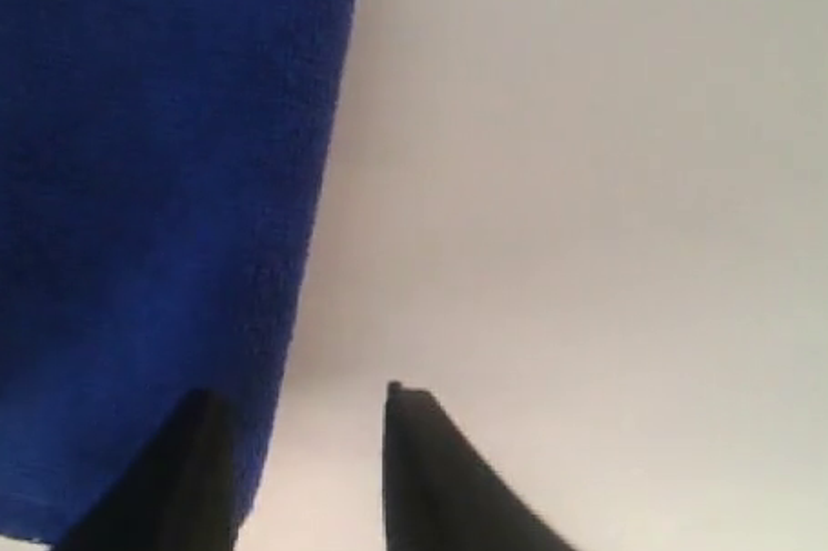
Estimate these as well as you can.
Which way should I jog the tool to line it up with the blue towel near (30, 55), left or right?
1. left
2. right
1

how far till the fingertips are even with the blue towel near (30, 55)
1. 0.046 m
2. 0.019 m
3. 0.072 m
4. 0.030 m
4

